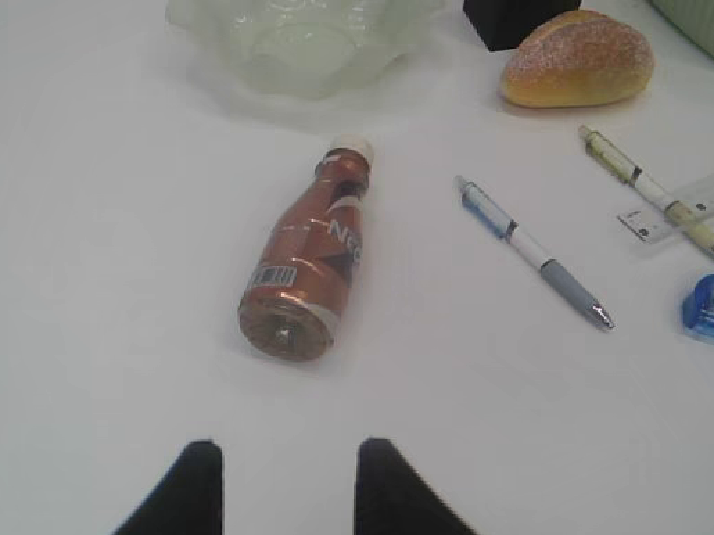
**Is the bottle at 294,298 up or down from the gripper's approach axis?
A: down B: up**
A

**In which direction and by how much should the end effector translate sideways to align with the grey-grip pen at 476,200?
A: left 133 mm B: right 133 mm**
B

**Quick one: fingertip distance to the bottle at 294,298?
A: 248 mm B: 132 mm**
A

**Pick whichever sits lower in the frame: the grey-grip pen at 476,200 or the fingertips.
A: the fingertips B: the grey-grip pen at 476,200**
A

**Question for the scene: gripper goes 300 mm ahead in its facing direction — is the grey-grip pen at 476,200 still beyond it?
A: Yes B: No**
A

